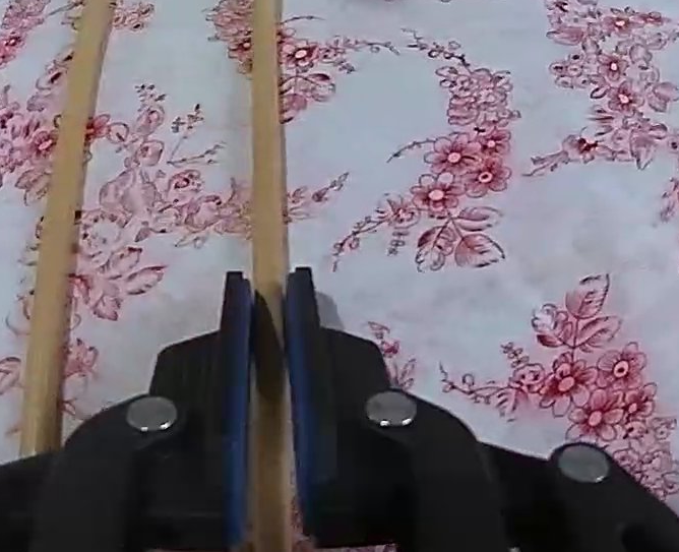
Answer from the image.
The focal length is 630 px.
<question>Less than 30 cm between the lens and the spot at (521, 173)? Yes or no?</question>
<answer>yes</answer>
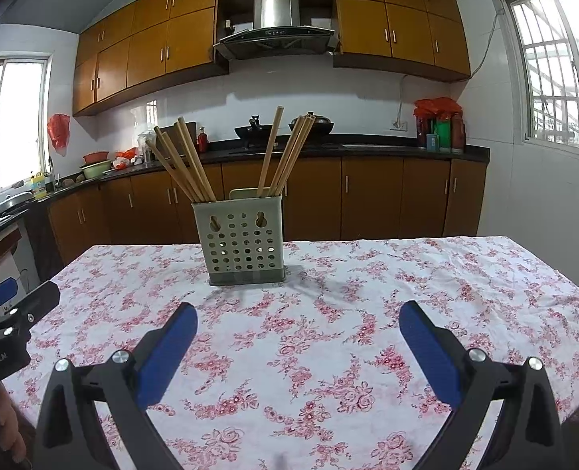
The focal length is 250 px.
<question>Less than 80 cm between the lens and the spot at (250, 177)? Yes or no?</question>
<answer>no</answer>
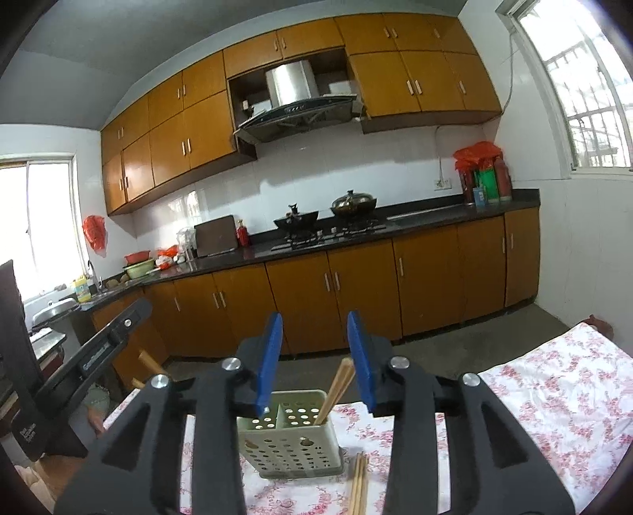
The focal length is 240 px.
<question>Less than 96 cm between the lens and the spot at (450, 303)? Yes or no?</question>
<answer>no</answer>
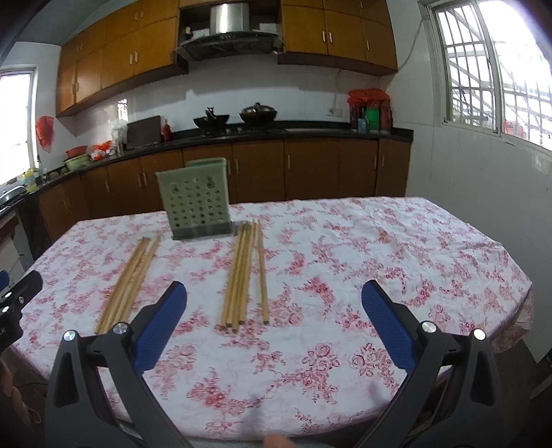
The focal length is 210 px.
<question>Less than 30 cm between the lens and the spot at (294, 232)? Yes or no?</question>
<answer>no</answer>
